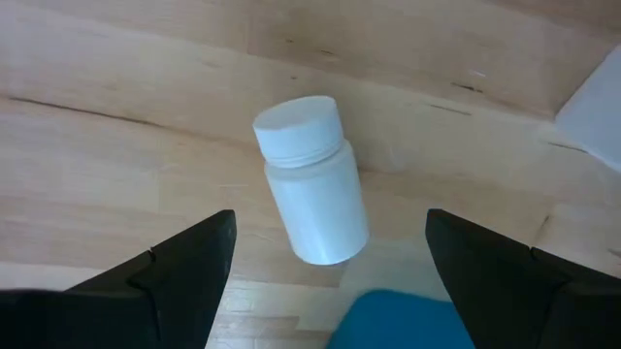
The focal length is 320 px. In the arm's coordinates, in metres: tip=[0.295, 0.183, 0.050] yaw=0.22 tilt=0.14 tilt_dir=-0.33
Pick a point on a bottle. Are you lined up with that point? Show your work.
Bottle: at (311, 171)
Where the gripper would land: (327, 194)
Gap right in the image ≈ -0.007 m
Gap up in the image ≈ 0.011 m
Image right, in the arm's axes = (cos(yaw), sin(yaw)) = (cos(0.22), sin(0.22)) = (0.976, 0.218)
Image up, in the arm's axes = (-sin(yaw), cos(yaw)) = (-0.218, 0.976)
Move = gap right * image right + gap up * image up = -0.007 * (0.976, 0.218) + 0.011 * (-0.218, 0.976) = (-0.009, 0.009) m
New position = tip + move = (0.295, 0.183) + (-0.009, 0.009) = (0.286, 0.192) m
Length of the move = sqrt((-0.009)^2 + 0.009^2) = 0.013 m
Lined up (within 0.02 m)? 0.013 < 0.02, so yes
